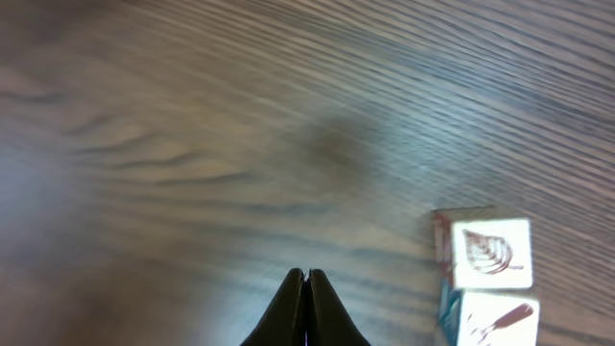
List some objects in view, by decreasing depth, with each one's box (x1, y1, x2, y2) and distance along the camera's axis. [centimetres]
- white picture cube: [434, 290, 540, 346], 13.1 cm
- white picture cube: [433, 210, 533, 289], 12.9 cm

